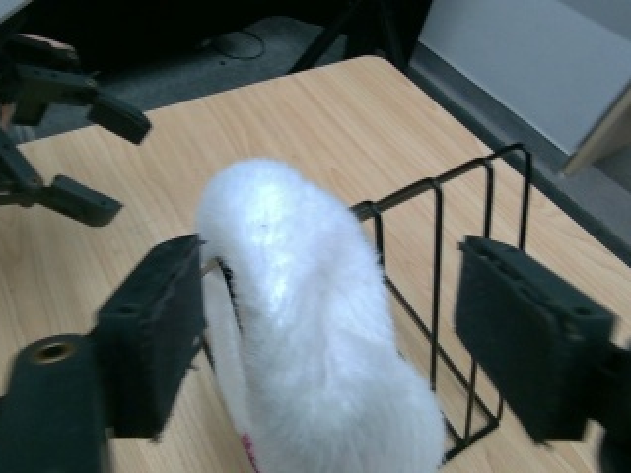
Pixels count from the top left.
Less than 200 millimeters from the camera: is that where the slipper seen at 300,296 is? yes
How far back from the surface at 83,330 is the surface at 444,66 along the optical axis? ~1311 millimeters
What distance separates the surface at 20,253 from the camera? ~331 millimeters
Which object lies further away from the lens, the surface at 472,77 or the surface at 401,229? the surface at 472,77
Work out how far the surface at 367,385 is from the camera's viewpoint. ~120 millimeters
